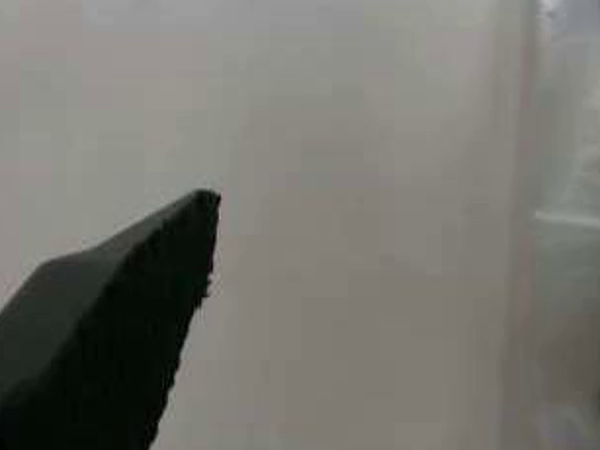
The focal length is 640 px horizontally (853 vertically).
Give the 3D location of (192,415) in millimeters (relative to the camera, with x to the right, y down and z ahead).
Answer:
(-82, 114, 542)

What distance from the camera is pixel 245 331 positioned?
515 mm

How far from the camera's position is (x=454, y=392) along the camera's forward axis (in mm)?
508

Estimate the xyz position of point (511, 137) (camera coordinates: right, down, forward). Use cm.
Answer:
(15.2, -4.7, 44.2)

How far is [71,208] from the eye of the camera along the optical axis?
0.50m

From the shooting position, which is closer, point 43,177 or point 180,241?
point 180,241

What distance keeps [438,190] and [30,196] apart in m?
0.29

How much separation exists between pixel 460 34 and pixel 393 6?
0.05 meters

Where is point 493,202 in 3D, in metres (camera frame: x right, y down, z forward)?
(0.144, -0.012, 0.458)

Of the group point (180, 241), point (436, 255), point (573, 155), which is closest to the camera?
point (180, 241)

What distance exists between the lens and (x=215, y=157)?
1.560ft

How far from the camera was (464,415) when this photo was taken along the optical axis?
0.51m

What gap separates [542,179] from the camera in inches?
15.54

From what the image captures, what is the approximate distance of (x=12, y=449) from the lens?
0.250ft

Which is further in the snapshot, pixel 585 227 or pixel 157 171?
pixel 157 171

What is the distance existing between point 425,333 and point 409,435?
72 mm

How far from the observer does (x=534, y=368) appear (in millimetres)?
429

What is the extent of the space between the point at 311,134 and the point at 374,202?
59 millimetres

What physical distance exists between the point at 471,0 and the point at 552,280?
0.497ft

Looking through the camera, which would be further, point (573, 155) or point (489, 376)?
point (489, 376)

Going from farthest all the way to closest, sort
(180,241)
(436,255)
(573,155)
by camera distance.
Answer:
1. (436,255)
2. (573,155)
3. (180,241)

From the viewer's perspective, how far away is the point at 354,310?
498mm

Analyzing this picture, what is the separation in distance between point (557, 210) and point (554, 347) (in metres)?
0.08
